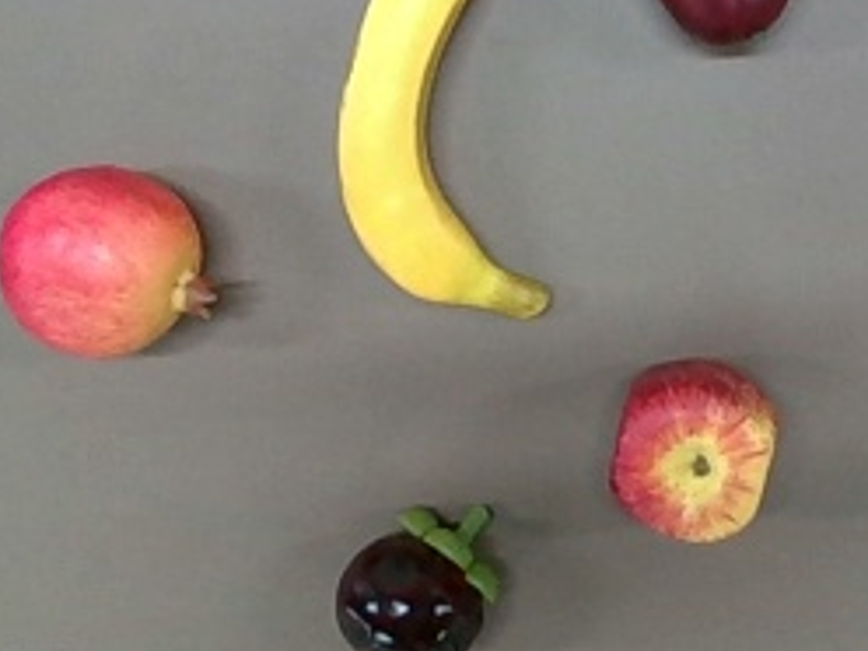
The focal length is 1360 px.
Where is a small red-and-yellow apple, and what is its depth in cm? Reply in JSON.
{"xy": [698, 428], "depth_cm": 51.8}
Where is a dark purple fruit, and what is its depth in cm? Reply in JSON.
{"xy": [411, 593], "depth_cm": 54.4}
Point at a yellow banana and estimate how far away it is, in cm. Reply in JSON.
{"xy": [404, 218], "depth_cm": 54.4}
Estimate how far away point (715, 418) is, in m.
0.52
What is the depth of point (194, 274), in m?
0.55
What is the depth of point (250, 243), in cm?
58.2
